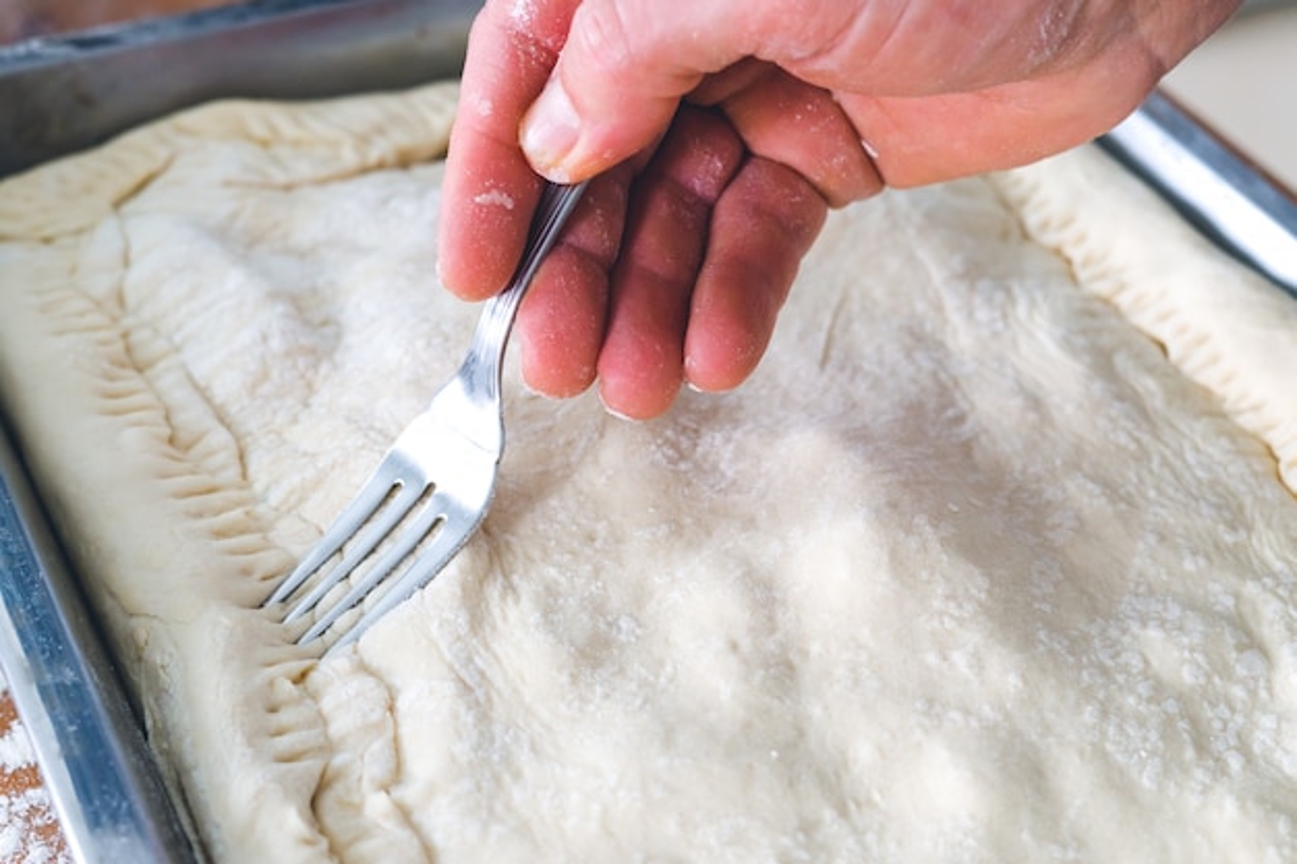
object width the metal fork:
24mm
